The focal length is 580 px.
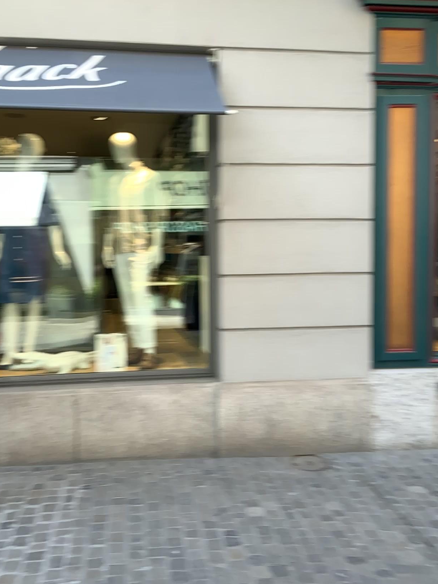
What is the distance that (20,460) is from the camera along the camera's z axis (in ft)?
13.3

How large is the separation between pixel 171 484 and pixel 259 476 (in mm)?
610

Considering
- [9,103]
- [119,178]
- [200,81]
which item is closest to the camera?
[9,103]

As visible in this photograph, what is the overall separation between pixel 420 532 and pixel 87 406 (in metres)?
2.30

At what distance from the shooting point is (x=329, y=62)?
420 centimetres

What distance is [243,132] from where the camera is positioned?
4.15 metres

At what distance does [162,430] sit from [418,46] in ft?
11.3

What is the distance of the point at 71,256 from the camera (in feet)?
15.1

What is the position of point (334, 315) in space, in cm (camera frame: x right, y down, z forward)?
(87, 18, 435)

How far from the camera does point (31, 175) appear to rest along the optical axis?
4.48 metres

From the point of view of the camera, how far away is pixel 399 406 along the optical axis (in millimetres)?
4462

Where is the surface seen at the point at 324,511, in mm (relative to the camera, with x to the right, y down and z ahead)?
(621, 1294, 3422)

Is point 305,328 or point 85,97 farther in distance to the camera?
point 305,328

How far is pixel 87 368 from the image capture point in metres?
4.34

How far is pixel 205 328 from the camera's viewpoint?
4.36 m

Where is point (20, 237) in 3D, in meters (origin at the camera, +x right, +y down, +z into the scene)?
(-1.54, -0.43, 4.45)

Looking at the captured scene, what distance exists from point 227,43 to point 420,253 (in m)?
2.11

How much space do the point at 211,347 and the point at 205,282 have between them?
49 cm

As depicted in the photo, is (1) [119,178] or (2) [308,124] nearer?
(2) [308,124]

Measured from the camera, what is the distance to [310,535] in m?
3.15

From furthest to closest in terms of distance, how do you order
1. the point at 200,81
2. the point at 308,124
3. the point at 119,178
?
the point at 119,178, the point at 308,124, the point at 200,81

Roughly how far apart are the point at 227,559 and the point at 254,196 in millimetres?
2416

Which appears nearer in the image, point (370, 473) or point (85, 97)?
point (85, 97)
